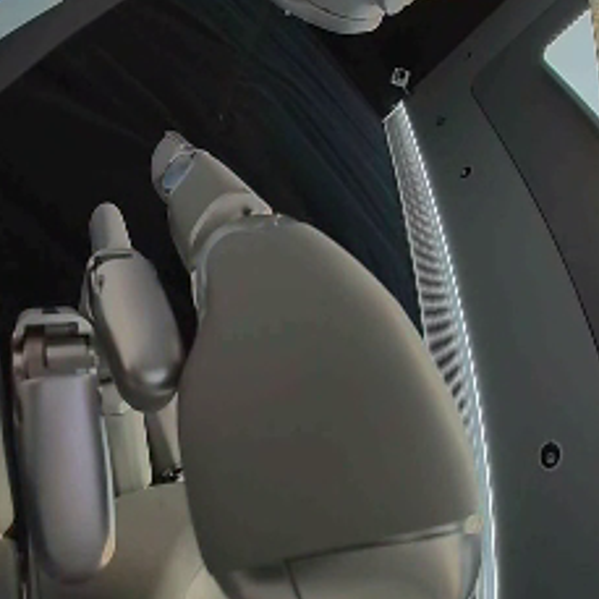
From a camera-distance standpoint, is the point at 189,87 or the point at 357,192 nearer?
the point at 189,87

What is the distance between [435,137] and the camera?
2.477 m

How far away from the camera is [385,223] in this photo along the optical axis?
2.005m

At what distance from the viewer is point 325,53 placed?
8.481ft

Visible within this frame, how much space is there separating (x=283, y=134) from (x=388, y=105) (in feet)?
6.067

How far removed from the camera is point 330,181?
1641mm

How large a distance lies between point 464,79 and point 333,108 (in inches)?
48.67

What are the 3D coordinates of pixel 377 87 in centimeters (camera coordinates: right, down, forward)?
(72.5, -141.5, 281.5)

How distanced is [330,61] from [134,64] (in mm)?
2086

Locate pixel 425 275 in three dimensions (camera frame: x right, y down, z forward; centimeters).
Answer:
(72.8, -10.1, 201.4)

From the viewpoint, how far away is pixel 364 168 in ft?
6.867

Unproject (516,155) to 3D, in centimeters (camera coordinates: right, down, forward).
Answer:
(129.9, -63.0, 185.1)

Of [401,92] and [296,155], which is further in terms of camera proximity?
[401,92]

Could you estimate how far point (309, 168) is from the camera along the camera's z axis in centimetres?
151.1

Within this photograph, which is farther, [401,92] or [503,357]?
[401,92]

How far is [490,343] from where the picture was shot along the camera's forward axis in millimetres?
1543

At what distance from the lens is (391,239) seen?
197.4 cm

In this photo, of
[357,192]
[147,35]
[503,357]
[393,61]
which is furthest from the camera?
[393,61]

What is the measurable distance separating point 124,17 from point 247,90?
0.567m

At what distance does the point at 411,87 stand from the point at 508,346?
2164 millimetres

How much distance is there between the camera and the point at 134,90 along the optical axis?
2.839ft

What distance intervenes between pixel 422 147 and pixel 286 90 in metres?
1.326

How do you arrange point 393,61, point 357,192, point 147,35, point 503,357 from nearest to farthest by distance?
point 147,35 < point 503,357 < point 357,192 < point 393,61
